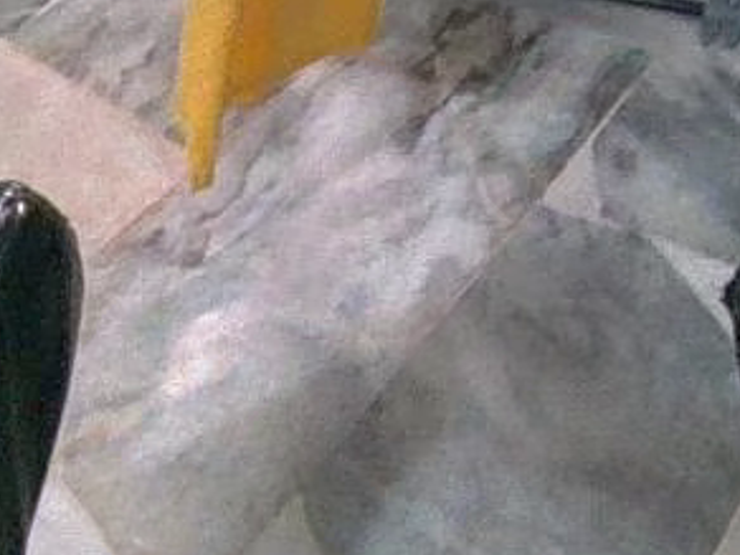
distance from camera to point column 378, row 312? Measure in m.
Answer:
It's about 0.978 m away.
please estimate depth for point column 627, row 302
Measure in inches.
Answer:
I'd say 40.0 in.
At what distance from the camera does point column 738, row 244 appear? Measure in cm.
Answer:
It's 107.5 cm away.
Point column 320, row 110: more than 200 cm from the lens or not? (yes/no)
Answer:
No.
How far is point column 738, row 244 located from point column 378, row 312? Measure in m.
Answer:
Looks like 0.392 m.
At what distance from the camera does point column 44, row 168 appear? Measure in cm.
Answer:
104.4 cm, roughly.
